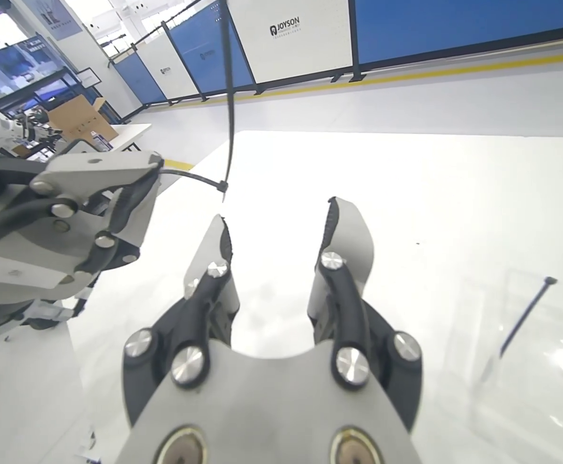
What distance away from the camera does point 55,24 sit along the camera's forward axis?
9.780 feet

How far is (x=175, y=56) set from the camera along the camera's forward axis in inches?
118.24

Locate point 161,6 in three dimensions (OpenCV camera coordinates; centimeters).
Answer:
(-211.5, -398.8, 347.5)

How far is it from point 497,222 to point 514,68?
82.82 inches

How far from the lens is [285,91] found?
8.047 feet

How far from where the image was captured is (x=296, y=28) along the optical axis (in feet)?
6.585

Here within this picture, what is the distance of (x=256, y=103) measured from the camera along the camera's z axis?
2527 millimetres

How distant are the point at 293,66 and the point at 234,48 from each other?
0.823 m

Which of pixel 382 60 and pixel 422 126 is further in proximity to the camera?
pixel 382 60

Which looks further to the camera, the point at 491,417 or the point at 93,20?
the point at 93,20

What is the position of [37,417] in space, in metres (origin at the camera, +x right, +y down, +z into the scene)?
(-1.237, 0.939, 1.080)

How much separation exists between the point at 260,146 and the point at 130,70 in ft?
16.397

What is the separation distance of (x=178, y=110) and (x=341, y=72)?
8.898ft

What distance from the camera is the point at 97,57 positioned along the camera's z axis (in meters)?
3.471

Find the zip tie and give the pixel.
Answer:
(231, 99)

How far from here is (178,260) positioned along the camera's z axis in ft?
1.202

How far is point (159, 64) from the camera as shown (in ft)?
10.775

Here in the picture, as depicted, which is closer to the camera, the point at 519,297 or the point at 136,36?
the point at 519,297
